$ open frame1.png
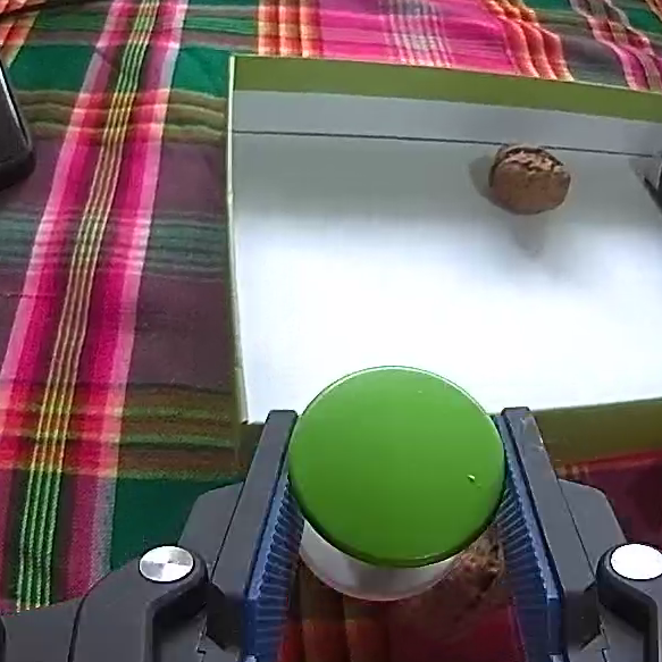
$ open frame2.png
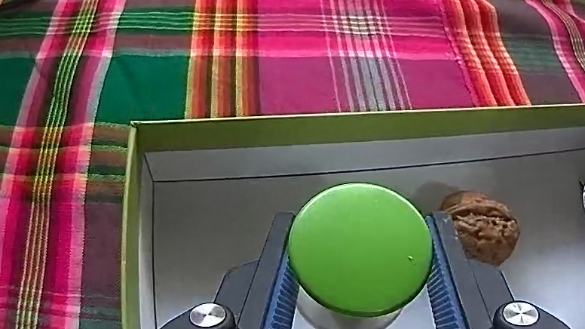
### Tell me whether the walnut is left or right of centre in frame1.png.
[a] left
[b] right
[b] right

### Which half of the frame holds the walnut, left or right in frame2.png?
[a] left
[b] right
[b] right

